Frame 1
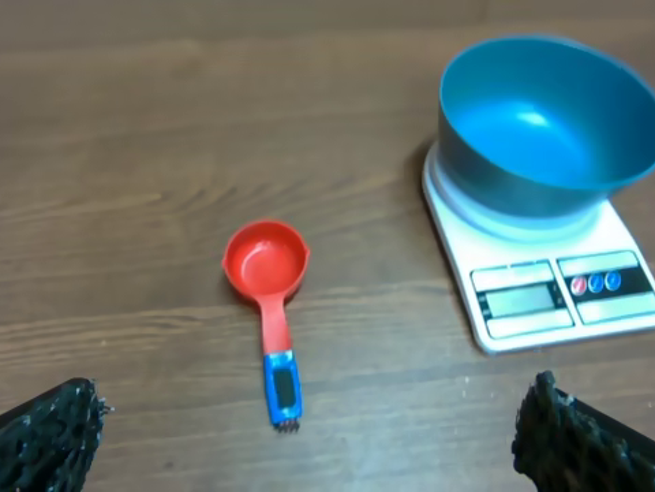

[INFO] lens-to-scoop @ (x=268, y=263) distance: 0.363 m
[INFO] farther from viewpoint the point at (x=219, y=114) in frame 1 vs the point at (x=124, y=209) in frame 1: the point at (x=219, y=114) in frame 1
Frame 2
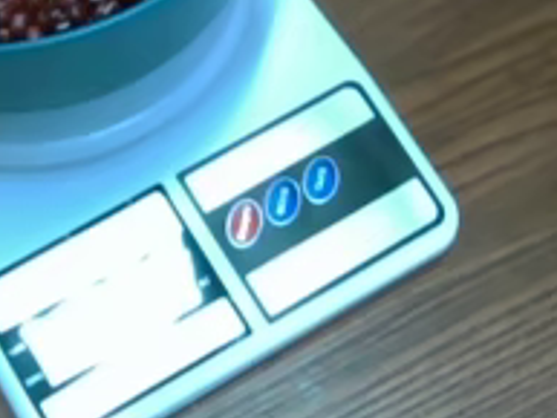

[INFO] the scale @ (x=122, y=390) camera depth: 0.274 m
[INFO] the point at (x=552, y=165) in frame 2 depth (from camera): 0.332 m
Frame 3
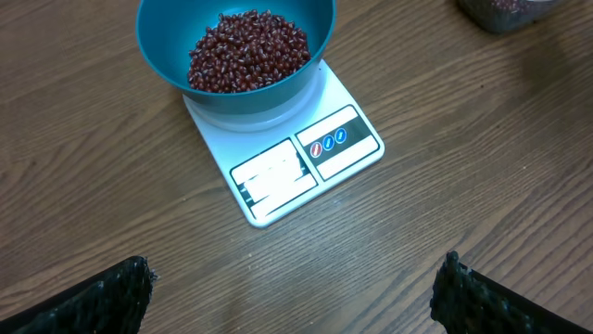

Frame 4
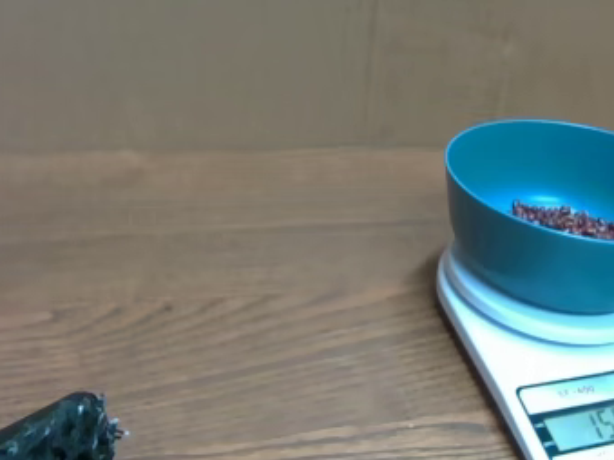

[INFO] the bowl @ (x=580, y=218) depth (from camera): 0.401 m
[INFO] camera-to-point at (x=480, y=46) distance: 0.590 m
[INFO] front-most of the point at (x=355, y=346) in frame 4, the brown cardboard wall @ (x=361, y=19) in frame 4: the point at (x=355, y=346) in frame 4
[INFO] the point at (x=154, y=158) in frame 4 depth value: 0.590 m
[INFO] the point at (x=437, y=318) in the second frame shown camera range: 0.307 m
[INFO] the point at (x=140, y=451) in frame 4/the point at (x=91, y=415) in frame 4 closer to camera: the point at (x=91, y=415) in frame 4
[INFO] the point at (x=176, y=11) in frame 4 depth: 0.549 m
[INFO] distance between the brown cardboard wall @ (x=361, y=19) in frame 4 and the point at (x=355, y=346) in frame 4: 0.345 m
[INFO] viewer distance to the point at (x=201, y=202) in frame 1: 0.404 m
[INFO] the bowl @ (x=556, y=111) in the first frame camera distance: 0.402 m
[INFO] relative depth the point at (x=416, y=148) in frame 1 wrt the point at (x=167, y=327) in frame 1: 0.112 m
